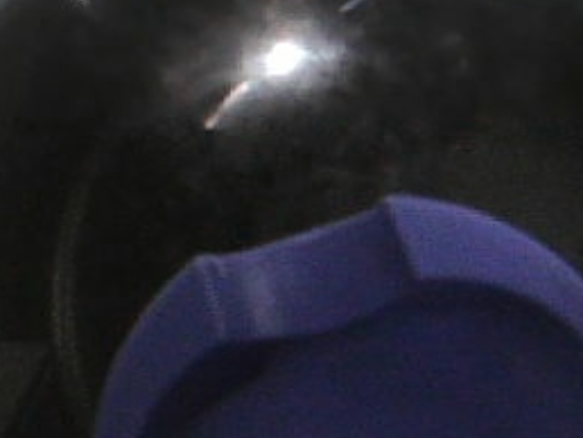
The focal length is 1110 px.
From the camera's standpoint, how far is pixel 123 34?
0.550 ft

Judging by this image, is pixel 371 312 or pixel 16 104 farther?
pixel 16 104

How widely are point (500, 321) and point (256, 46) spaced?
0.216 feet

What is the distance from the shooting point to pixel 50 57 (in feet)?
0.56

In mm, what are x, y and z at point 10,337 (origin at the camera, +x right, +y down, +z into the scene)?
(-42, 18, 172)

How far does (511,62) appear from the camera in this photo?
0.536 ft

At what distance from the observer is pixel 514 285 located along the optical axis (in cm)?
11.4

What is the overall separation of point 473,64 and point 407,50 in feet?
0.03

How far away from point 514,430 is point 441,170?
5.6cm

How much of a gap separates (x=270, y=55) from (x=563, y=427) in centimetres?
7.4

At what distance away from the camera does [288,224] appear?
165 millimetres

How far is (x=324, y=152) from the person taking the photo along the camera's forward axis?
0.17 meters

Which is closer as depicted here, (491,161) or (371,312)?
(371,312)

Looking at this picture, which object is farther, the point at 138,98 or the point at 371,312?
the point at 138,98

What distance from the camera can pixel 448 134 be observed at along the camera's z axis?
0.543 feet

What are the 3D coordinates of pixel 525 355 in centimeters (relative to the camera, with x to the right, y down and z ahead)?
(2.5, 1.5, 11.8)

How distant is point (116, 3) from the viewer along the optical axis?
0.17 meters
